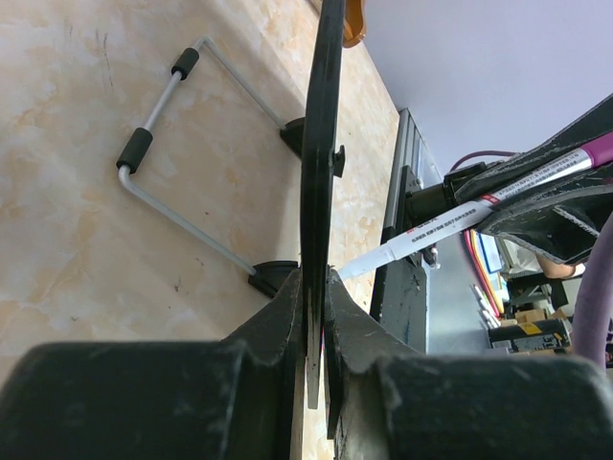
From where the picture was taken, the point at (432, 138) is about eighty-two centimetres away.
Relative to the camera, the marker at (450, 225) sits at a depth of seventeen centimetres.
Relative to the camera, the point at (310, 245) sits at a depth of eight centimetres.
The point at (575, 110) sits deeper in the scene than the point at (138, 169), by fifty-one centimetres.
